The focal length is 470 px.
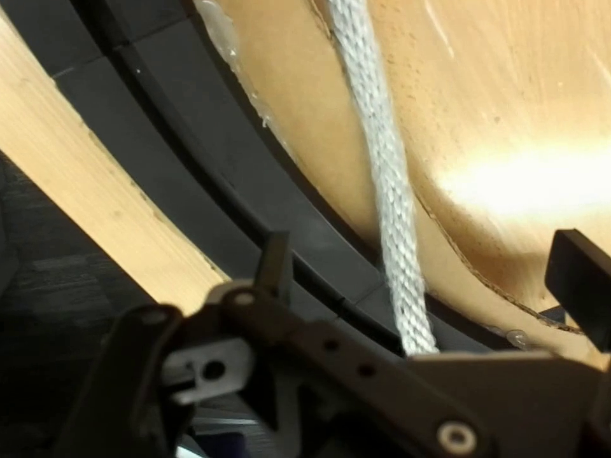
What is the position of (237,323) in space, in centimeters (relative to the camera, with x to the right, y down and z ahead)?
(-1.5, 2.2, 10.8)

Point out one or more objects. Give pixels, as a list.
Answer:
- rope (392,184)

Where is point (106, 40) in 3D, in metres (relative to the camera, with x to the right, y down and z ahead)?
(-0.081, -0.077, 0.200)

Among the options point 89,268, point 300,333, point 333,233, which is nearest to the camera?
point 300,333

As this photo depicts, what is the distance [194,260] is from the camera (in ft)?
1.153

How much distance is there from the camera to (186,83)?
7.98 inches

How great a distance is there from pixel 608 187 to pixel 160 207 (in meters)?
0.282

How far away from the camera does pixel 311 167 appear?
0.793 ft

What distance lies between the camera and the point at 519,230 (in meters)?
0.322

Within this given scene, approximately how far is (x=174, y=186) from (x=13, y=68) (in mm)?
135

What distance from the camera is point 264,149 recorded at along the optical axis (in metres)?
0.216

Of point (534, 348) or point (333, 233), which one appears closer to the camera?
point (333, 233)

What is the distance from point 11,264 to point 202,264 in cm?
135.9

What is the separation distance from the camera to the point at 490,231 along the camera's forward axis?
323mm

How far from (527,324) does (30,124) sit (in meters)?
0.338

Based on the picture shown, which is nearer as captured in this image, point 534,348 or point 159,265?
point 534,348

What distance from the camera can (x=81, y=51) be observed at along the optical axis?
19.9cm

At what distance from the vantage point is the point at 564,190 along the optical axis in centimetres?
30.2
